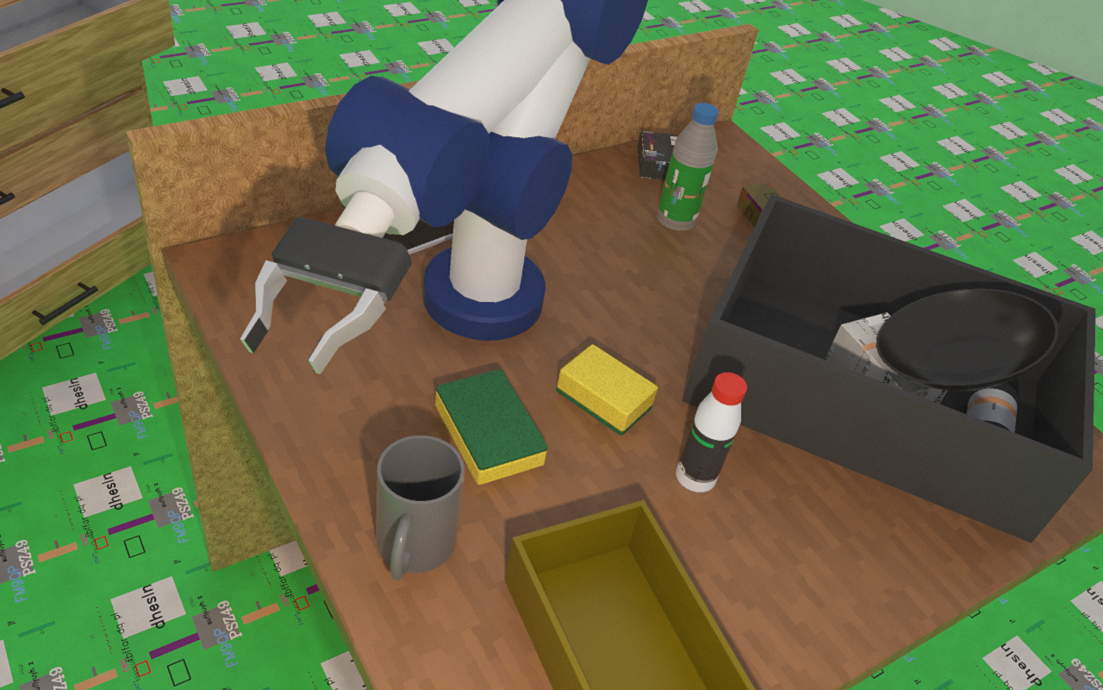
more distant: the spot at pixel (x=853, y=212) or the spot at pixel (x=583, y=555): the spot at pixel (x=853, y=212)
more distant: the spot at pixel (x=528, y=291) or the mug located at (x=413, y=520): the spot at pixel (x=528, y=291)
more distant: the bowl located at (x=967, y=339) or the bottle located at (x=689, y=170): the bottle
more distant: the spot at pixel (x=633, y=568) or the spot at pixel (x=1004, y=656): the spot at pixel (x=1004, y=656)
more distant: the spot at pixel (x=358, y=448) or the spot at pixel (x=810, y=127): the spot at pixel (x=810, y=127)
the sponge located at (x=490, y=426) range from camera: 968 mm
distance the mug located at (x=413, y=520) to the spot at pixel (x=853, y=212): 2084 mm
